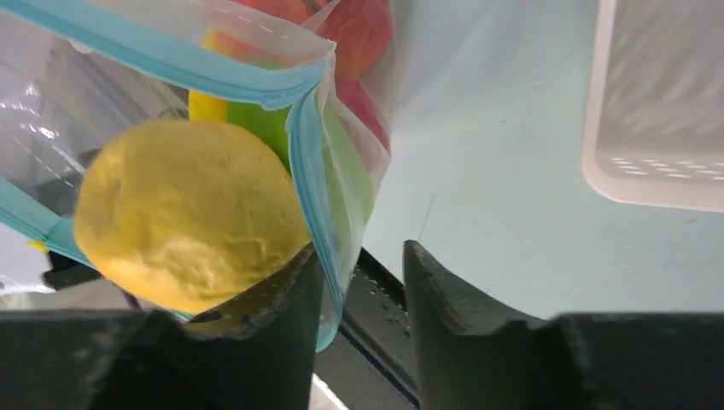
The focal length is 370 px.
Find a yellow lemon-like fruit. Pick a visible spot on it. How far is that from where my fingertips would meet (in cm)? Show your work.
Where the fingertips would meet: at (363, 248), depth ≈ 14.9 cm
Yellow lemon-like fruit: at (189, 228), depth ≈ 12.0 cm
Ahead = object depth − fingertip depth = 12.0 − 14.9 = -2.9 cm
Right of the fingertips ≈ -5.7 cm
Down from the fingertips ≈ -1.0 cm
Distance = √(ahead² + right² + down²) = √((-2.9)² + (-5.7)² + (-1.0)²) = 6.5 cm
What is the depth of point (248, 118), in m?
0.142
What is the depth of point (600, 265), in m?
0.231
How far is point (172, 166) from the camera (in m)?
0.123
